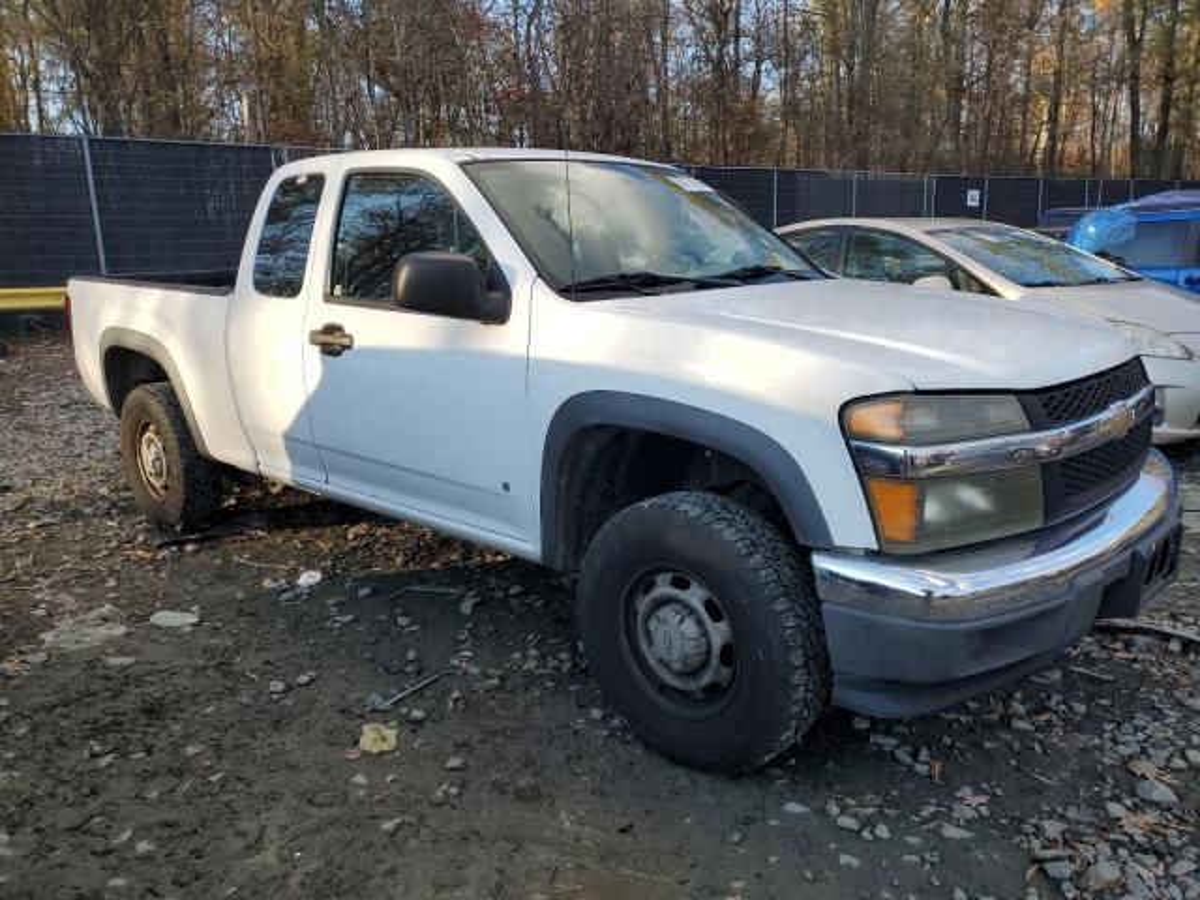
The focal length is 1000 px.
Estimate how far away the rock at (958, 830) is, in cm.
268.2
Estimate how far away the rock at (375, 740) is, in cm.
321.1
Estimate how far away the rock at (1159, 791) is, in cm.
282.6
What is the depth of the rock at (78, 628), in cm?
408.2
